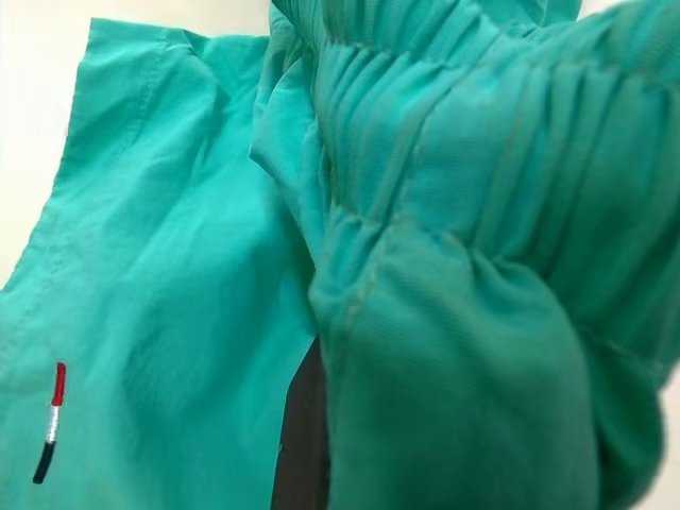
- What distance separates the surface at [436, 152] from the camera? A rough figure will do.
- 6 centimetres
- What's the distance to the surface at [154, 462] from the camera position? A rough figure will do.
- 11 centimetres
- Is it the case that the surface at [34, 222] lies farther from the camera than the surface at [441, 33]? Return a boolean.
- true
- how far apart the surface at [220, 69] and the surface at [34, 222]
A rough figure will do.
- 9 centimetres
